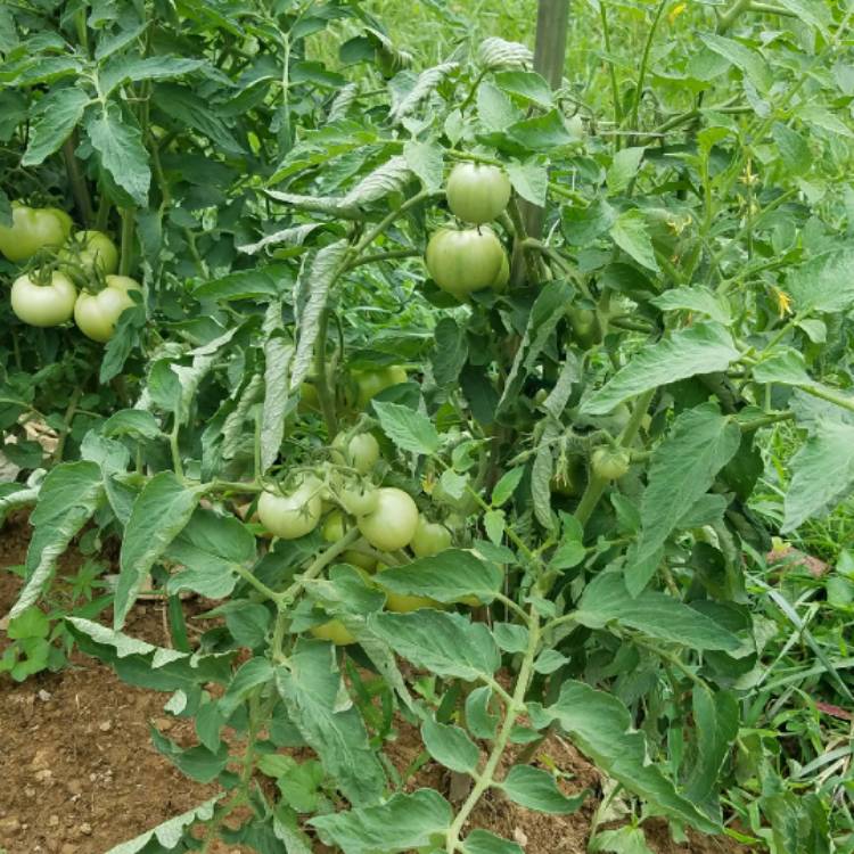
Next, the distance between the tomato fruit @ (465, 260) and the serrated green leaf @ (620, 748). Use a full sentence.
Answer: The serrated green leaf @ (620, 748) lies at a distance from the tomato fruit @ (465, 260) of about 44 cm.
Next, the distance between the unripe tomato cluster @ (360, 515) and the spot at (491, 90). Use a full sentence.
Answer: The spot at (491, 90) lies at a distance from the unripe tomato cluster @ (360, 515) of about 38 cm.
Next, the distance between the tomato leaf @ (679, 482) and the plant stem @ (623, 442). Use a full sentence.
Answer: The plant stem @ (623, 442) lies at a distance from the tomato leaf @ (679, 482) of about 20 cm.
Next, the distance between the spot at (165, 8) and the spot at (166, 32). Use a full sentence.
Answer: The spot at (166, 32) lies at a distance from the spot at (165, 8) of about 6 cm.
